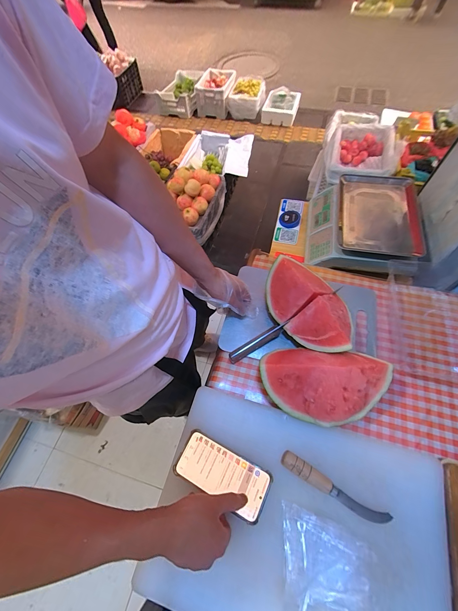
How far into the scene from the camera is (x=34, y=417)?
3.341 ft

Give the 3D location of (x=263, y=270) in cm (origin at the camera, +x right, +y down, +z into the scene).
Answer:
(8.8, -8.9, 64.6)

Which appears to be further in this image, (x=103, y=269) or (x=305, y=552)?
(x=305, y=552)

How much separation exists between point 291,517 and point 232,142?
2027mm

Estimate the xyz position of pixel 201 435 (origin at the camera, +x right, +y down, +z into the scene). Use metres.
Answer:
(-0.049, 0.232, 0.449)

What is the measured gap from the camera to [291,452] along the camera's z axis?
0.432 m

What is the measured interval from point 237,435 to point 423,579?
0.322 meters

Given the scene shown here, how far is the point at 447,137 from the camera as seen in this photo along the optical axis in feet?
3.741

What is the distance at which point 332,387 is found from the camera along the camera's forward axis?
421mm

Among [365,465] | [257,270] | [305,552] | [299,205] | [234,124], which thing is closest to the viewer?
[305,552]

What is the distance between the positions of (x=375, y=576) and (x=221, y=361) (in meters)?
0.393

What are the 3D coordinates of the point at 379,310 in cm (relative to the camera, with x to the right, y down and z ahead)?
(34.7, 1.1, 57.9)

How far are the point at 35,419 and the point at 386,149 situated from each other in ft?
6.420

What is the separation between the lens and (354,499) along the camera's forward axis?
0.400 meters

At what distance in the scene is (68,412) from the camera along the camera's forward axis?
1091 millimetres

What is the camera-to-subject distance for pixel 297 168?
79.97 inches

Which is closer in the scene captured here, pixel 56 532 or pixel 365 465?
pixel 56 532

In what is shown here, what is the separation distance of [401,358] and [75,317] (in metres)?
0.595

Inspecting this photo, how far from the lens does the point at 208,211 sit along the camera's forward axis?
4.709 ft

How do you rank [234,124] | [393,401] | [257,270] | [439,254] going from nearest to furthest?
[393,401] → [257,270] → [439,254] → [234,124]

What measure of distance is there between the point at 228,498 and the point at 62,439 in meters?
1.178

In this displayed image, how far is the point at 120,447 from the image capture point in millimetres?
1203
